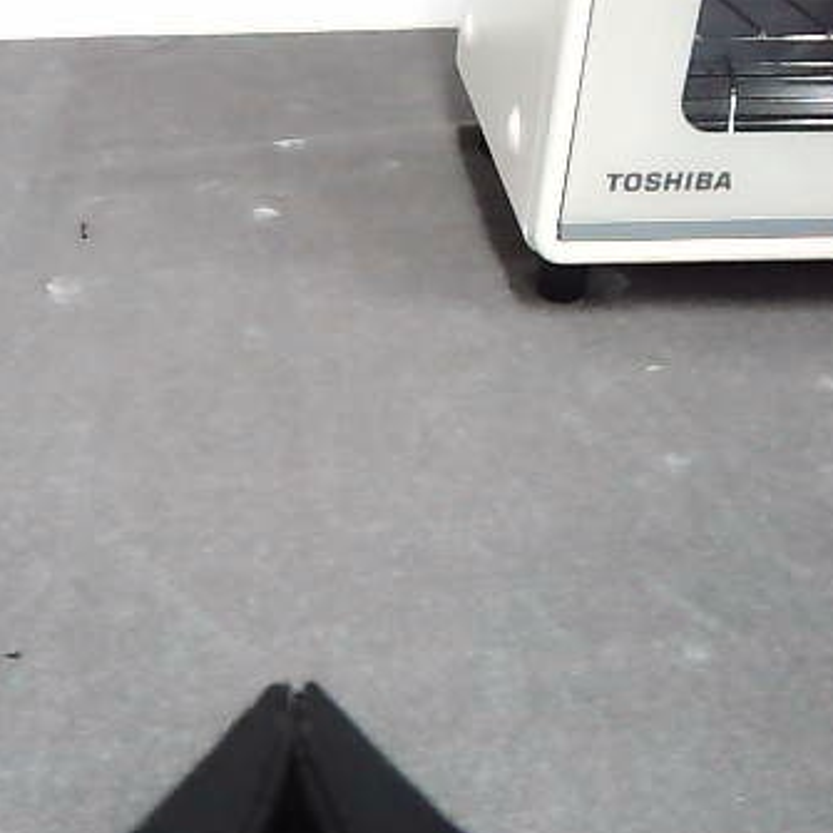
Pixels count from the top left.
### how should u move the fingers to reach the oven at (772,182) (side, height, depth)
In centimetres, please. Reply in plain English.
Head 15.5 centimeters to the right, 3.7 centimeters up and 27.7 centimeters forward.

